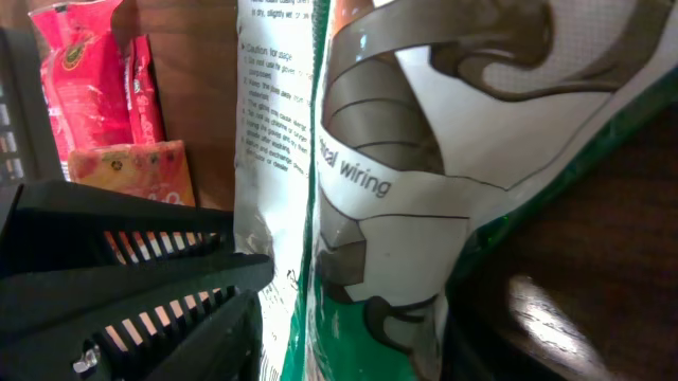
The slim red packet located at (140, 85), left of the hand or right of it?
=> left
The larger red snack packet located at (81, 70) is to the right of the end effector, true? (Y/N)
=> N
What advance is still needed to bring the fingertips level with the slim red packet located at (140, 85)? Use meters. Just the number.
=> 0.134
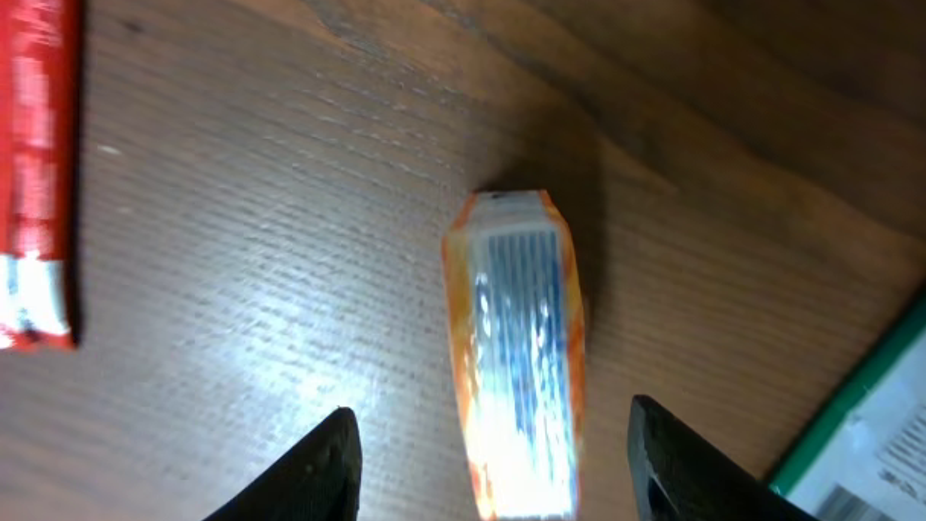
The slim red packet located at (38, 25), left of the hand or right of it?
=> left
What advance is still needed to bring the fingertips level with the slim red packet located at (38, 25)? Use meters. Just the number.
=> 0.068
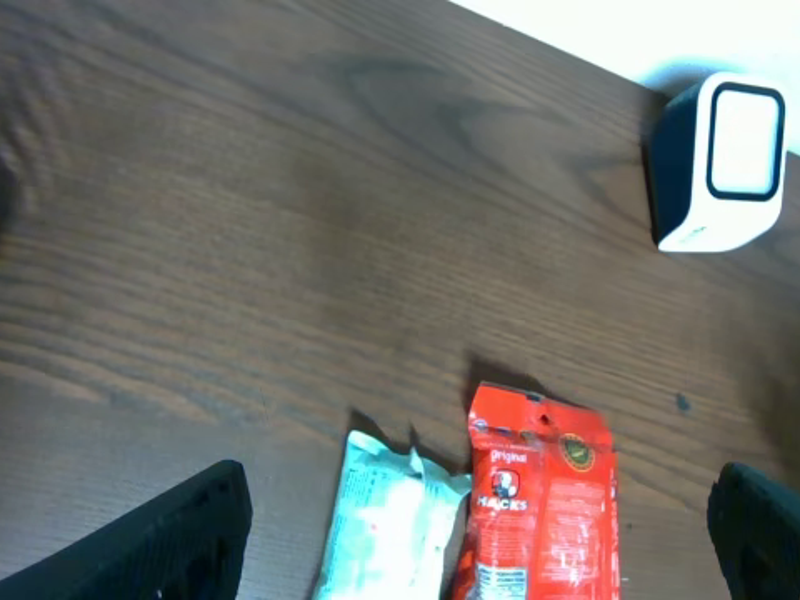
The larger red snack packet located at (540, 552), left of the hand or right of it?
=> right
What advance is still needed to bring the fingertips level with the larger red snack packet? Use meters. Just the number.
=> 0.160
